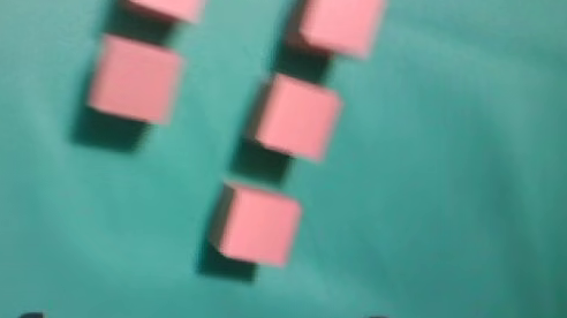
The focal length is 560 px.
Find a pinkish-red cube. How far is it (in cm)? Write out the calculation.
Pixel: (339, 22)
Edges: (304, 4), (377, 28)
Size in the image = sqrt((377 - 304)^2 + (28 - 4)^2) = 77 px
Real size ≈ 3.4 cm
Distance from the camera = focal length * real size / size in the image = 560 * 3.4 / 77 = 24.7 cm
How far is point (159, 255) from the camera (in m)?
0.27
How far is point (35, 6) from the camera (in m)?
0.25
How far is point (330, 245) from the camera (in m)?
0.29
